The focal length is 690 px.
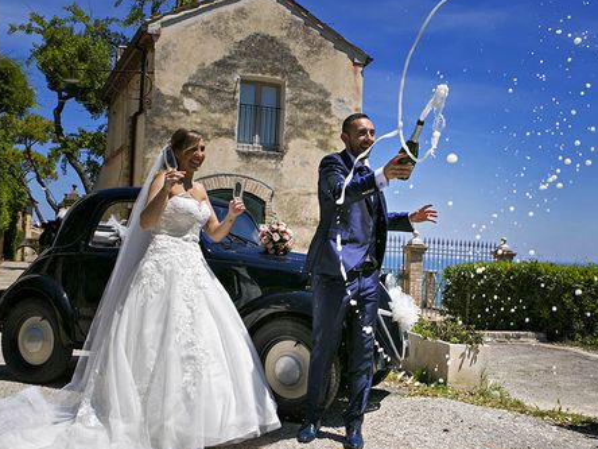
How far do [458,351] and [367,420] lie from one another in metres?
2.04

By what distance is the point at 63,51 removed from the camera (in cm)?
3253

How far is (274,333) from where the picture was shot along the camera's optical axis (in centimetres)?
539

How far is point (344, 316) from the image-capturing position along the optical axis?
15.6 ft

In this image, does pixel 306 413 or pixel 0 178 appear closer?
pixel 306 413

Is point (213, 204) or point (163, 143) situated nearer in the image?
point (213, 204)

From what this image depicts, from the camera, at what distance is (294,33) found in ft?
60.8

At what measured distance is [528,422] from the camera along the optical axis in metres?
5.77

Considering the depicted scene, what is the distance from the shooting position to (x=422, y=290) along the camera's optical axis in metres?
16.7

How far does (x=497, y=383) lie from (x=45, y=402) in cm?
502

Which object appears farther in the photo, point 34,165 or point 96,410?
point 34,165

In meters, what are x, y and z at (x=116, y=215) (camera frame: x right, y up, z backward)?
(-1.76, 0.09, -6.69)

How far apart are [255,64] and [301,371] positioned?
14.1m

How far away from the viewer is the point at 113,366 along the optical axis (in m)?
4.63

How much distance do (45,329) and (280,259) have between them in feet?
7.63

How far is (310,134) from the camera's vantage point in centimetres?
1867

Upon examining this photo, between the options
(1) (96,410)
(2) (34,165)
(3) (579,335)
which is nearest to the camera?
(1) (96,410)

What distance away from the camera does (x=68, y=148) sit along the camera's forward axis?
3410 cm

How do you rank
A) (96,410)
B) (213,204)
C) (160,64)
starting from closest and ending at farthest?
(96,410) < (213,204) < (160,64)

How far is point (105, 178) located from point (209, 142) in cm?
1057

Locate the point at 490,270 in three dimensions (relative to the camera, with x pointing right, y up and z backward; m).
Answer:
(3.99, -0.95, -14.16)

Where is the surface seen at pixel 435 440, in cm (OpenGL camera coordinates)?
(100, -158, -503)

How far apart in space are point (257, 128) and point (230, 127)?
2.70ft
